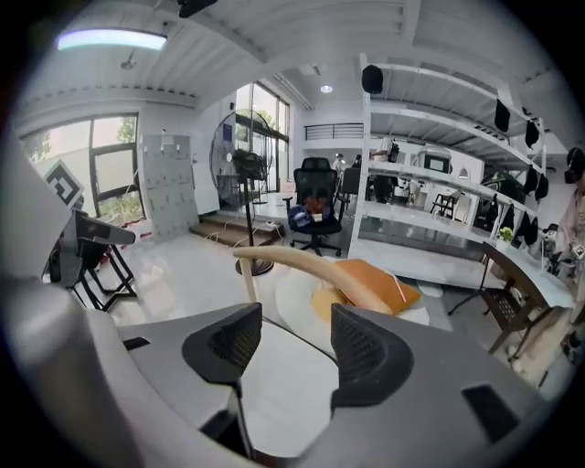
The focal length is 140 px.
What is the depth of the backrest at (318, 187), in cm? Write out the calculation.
Real size ≈ 49.1 cm
Endpoints: (296, 185), (335, 190)
Size in the image = √((335 − 296)² + (190 − 185)²) = 39 px
Depth = focal length × real size / size in the image = 140 × 49.1 / 39 = 176.3 cm
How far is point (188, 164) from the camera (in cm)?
232.1
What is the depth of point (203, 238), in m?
2.325
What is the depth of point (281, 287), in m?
0.861
